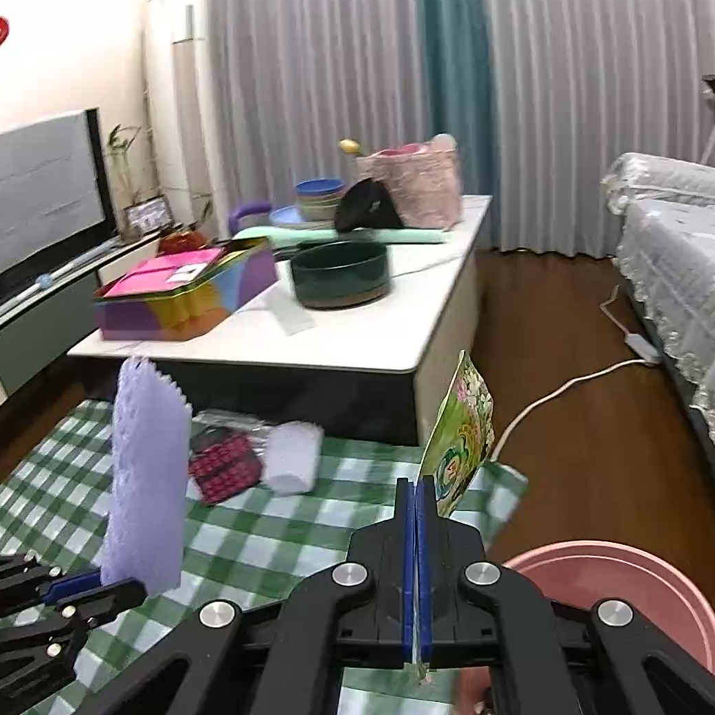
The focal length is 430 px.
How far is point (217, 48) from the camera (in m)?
1.610
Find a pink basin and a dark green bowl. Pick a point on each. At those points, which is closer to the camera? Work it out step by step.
Pink basin: at (580, 573), depth ~ 37.2 cm
Dark green bowl: at (342, 273), depth ~ 51.6 cm
Comparison: 37.2 < 51.6
Closer: pink basin
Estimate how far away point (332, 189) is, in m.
0.879
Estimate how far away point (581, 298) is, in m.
1.587
